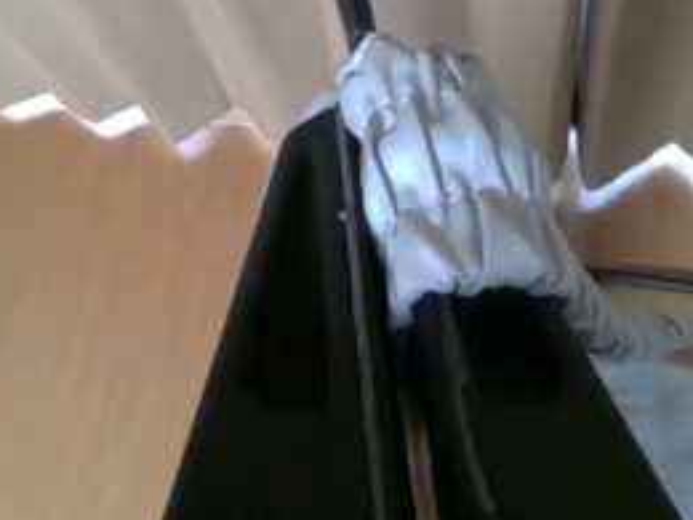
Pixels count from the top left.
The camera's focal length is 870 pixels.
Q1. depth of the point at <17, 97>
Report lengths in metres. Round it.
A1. Looks like 1.47 metres.

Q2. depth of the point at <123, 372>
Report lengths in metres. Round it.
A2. Looks like 1.37 metres.

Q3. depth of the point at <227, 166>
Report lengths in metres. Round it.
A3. Looks like 1.45 metres.

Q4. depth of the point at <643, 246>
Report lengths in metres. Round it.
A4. Looks like 1.23 metres.

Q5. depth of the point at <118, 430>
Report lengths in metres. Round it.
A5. Looks like 1.34 metres.

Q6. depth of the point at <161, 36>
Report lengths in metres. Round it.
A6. Looks like 1.17 metres.

